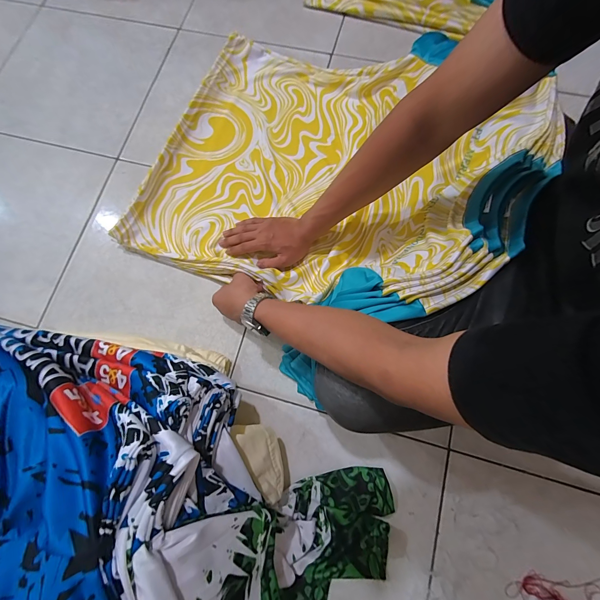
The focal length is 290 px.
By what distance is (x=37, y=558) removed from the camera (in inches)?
10.57

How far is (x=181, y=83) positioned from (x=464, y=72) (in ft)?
2.210

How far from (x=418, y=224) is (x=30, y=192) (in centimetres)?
80.7

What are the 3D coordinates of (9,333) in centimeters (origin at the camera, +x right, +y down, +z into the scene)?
(-41.1, 4.8, 41.4)

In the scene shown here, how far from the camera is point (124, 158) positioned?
2.147ft

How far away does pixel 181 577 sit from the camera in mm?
276

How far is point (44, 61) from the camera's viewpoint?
71.9cm

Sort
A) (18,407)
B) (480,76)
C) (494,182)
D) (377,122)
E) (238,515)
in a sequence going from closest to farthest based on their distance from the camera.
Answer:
(480,76) → (238,515) → (18,407) → (494,182) → (377,122)

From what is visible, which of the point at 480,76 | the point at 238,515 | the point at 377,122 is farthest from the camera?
the point at 377,122

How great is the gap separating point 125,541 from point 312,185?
0.605m

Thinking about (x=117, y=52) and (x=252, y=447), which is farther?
(x=117, y=52)

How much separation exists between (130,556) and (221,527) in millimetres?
83

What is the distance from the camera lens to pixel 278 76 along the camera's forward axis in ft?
2.225

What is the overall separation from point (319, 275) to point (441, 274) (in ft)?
0.722

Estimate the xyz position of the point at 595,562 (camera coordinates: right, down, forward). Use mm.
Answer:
(439, 390, 437)

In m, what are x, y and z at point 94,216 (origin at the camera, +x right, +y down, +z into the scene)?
(-0.427, -0.175, 0.611)

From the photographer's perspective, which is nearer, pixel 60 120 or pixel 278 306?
pixel 278 306

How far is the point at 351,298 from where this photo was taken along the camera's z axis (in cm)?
40.9

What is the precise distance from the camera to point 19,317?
567 millimetres

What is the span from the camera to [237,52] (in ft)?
2.220

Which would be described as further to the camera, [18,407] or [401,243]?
[401,243]

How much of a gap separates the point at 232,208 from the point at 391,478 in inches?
22.86

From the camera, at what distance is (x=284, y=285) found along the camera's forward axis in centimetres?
55.6
